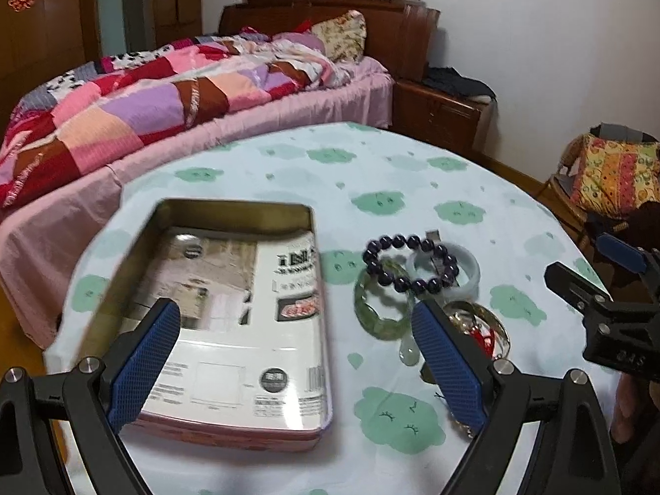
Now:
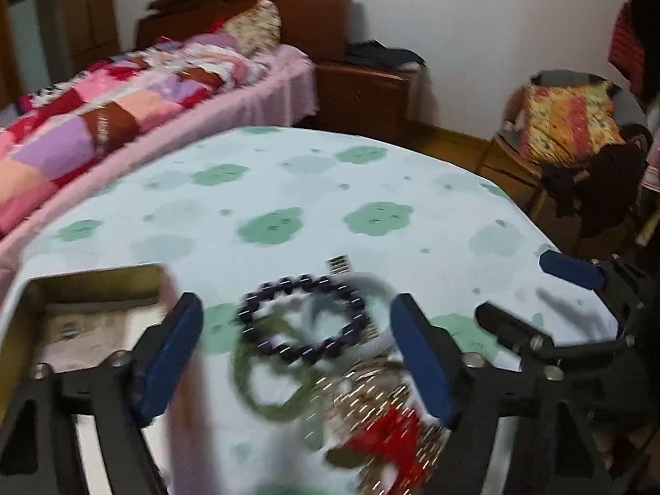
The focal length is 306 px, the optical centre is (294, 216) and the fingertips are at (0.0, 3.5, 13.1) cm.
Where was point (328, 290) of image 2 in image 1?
[429, 249]
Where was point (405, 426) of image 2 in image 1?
[486, 339]
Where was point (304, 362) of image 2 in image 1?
[411, 295]
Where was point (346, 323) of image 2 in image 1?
[442, 272]
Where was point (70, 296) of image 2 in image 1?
[194, 222]
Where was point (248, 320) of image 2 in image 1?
[372, 257]
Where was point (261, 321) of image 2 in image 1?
[380, 261]
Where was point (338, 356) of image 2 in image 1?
[437, 293]
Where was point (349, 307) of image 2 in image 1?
[443, 264]
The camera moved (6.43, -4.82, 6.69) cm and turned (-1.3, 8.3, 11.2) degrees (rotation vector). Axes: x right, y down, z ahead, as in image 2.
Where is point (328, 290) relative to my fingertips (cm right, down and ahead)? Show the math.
Match in image 1: (429, 249)
Lens distortion: small
Corrected for the turn = (429, 249) rotated by (1.3, -8.3, -11.2) degrees = (382, 219)
Parallax in y = 219 - 290 = -71 px
Pixels from centre = 219 - 216 = 3 px
Depth = (focal length × move down - pixels from centre × move ahead) / parallax = (306 × (-4.82) - 3 × 6.69) / (-71) = (-1474.92 - 20.07) / (-71) = -1494.99 / (-71) = 21.1 cm
Right of the camera = (x - centre x) × depth / focal length = (328 - 294) × 21.1 / 306 = 2.3 cm
Down from the camera = (y - centre y) × depth / focal length = (290 - 216) × 21.1 / 306 = 5.1 cm
Offset = (right, down, depth) - fingertips = (2.3, 5.1, 21.1) - (0.0, 3.5, 13.1) = (2.3, 1.6, 8.0) cm
If I closed now, would that point be between the fingertips? no
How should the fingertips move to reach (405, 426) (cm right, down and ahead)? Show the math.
Match in image 1: (486, 339)
Lens distortion: too large to triangulate
Depth by eye ≈ 12.2 cm
Right of the camera ≈ 5.7 cm
Down from the camera ≈ 10.8 cm
Offset = (right, down, depth) - fingertips = (5.7, 10.8, 12.2) - (0.0, 3.5, 13.1) = (5.7, 7.3, -0.9) cm
If I closed now, would that point be between the fingertips? no
